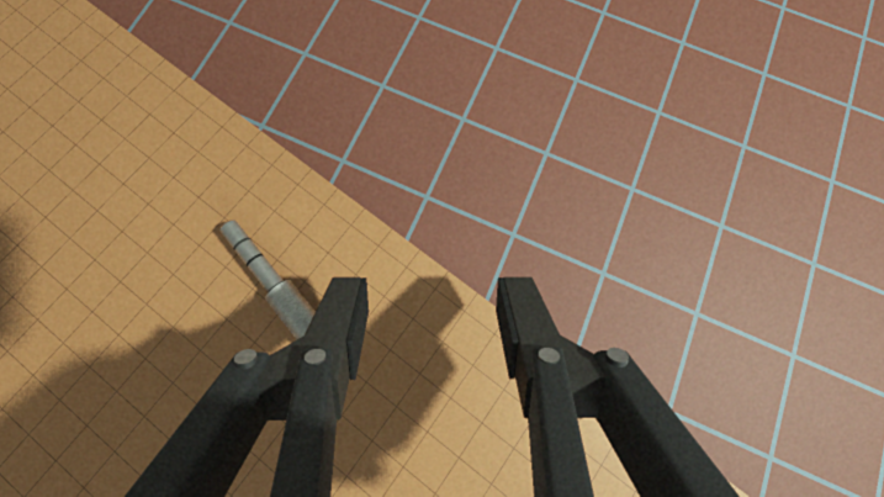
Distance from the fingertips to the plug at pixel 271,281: 6 cm.
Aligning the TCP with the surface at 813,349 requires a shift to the right.
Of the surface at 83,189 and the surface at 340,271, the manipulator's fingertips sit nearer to the surface at 340,271.
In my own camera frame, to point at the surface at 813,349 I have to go down.
